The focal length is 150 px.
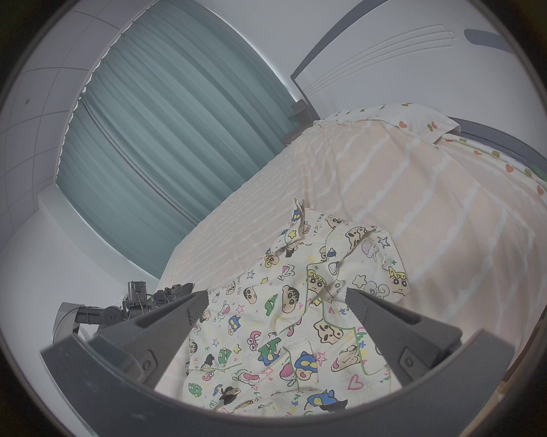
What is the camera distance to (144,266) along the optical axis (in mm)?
1952

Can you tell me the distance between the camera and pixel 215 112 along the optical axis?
1.178 metres

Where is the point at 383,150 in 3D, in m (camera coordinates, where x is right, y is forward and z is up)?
(0.255, 0.275, 0.158)

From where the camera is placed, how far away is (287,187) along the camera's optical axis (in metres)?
0.621

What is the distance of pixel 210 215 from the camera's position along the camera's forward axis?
1309 mm

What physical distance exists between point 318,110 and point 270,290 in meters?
1.225

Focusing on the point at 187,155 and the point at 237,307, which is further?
the point at 187,155

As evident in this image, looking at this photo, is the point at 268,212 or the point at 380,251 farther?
the point at 268,212

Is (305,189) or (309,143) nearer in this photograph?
(305,189)

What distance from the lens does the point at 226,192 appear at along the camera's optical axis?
161.9 centimetres

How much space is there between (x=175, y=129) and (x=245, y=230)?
138.6 cm

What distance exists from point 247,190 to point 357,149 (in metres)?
0.804

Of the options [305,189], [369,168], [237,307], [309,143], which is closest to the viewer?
[369,168]

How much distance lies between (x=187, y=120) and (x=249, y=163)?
782 mm

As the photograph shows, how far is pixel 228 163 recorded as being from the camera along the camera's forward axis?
146.0cm

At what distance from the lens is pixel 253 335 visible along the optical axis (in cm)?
25.3

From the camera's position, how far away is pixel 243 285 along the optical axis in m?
0.381

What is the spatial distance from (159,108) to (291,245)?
178.4cm

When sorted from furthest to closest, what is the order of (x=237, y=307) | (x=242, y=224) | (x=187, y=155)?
(x=187, y=155), (x=242, y=224), (x=237, y=307)

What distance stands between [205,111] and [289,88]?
82.5cm

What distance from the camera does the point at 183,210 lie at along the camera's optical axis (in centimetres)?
163.1

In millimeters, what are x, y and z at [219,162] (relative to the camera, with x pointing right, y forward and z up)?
(-564, 1436, 581)

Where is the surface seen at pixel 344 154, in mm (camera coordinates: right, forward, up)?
(189, 353, 171)
